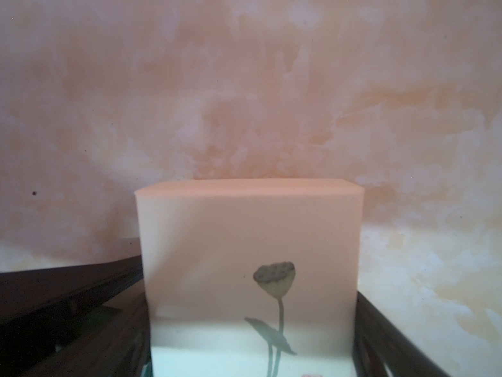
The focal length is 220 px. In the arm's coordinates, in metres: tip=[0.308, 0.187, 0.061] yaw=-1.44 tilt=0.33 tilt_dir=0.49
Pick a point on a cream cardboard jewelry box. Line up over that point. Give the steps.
Cream cardboard jewelry box: pixel (249, 246)
Going straight down, the gripper lands at: (248, 305)
Offset right in the picture ≈ 0.002 m
Offset up in the picture ≈ 0.031 m
Picture right, in the arm's axes = (cos(yaw), sin(yaw)) = (cos(-1.44), sin(-1.44)) = (0.130, -0.991)
Picture up, in the arm's axes = (-sin(yaw), cos(yaw)) = (0.991, 0.130)
Move = offset right * picture right + offset up * picture up = 0.002 * (0.130, -0.991) + 0.031 * (0.991, 0.130) = (0.031, 0.002) m
Target = tip + move = (0.308, 0.187) + (0.031, 0.002) = (0.339, 0.189) m
Distance to move = sqrt(0.031^2 + 0.002^2) = 0.031 m
Lined up before the move (within 0.02 m)? 0.031 >= 0.02, so no
